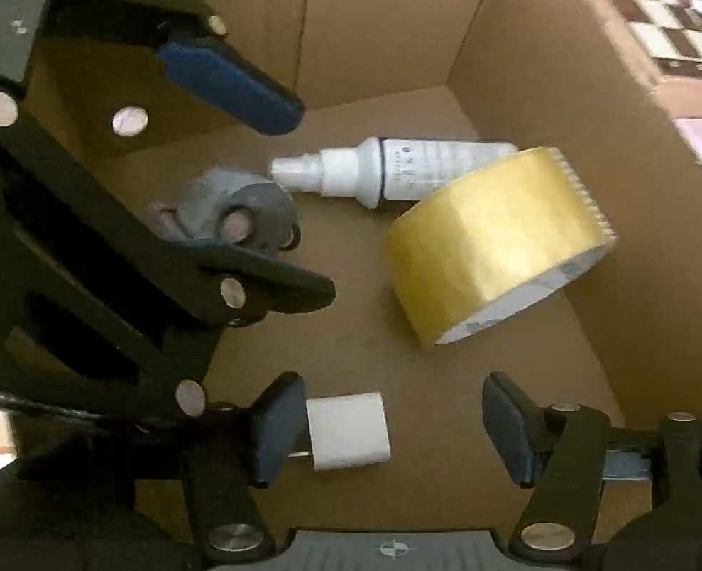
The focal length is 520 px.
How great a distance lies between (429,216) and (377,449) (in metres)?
0.083

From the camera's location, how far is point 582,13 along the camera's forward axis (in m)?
0.174

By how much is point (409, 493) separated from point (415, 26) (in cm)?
21.2

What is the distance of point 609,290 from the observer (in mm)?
209

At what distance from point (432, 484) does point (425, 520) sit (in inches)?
0.62

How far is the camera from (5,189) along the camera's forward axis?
0.248 ft

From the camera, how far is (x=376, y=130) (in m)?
0.271

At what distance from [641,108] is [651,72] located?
0.155 metres

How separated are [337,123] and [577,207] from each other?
14.3 centimetres

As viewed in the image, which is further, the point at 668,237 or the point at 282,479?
the point at 282,479

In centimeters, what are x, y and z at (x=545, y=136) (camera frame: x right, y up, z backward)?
(8.6, 6.6, -21.9)

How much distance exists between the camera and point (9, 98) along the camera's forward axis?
0.240ft

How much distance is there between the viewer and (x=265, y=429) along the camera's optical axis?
0.103m

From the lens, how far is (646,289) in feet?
0.608

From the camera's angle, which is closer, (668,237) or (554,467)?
(554,467)

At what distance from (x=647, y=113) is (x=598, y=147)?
3.0 centimetres

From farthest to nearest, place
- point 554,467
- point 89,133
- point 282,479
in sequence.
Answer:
point 89,133 → point 282,479 → point 554,467

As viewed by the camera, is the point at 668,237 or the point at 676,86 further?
the point at 676,86

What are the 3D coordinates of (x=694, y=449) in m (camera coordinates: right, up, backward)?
(0.054, -0.027, -0.069)

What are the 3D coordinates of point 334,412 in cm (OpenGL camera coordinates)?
(-0.6, -4.5, -18.6)

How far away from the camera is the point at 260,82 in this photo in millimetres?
152

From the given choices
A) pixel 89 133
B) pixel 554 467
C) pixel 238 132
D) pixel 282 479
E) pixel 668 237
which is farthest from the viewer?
pixel 238 132

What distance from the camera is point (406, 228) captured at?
0.181 meters
